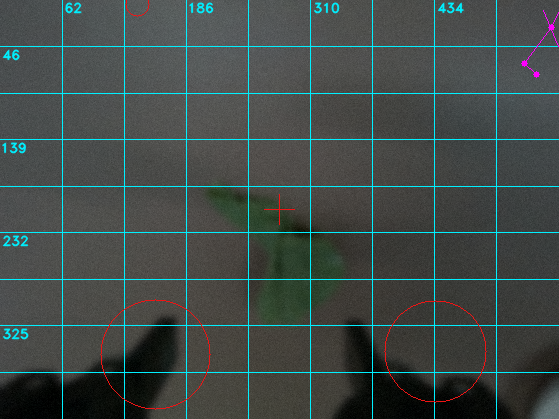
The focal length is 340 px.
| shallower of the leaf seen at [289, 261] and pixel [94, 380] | pixel [94, 380] |
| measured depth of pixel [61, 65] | 10 inches |
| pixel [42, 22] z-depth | 10 inches |
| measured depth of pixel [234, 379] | 14 inches |
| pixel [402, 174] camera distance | 10 inches |
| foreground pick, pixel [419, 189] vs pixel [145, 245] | pixel [419, 189] |
